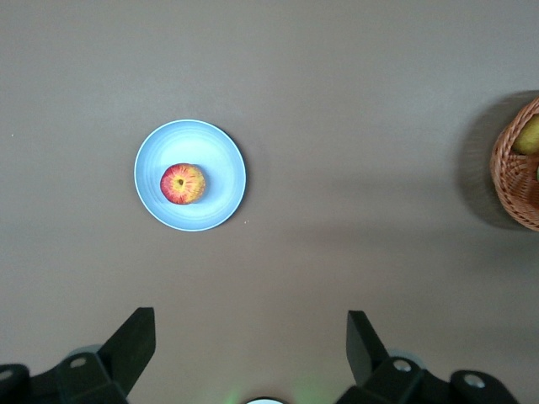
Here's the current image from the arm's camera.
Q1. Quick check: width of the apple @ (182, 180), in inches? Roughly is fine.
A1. Best guess: 3 in.

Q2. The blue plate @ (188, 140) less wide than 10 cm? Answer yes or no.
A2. no

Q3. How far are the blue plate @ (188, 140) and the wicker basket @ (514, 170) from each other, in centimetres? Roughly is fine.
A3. It's about 58 cm.

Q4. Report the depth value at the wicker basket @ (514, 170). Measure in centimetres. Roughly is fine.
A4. About 58 cm from the camera.

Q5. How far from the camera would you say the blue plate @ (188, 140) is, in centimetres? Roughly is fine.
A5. Maybe 58 cm.

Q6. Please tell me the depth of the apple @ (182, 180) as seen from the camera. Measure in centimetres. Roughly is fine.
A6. Roughly 54 cm from the viewpoint.

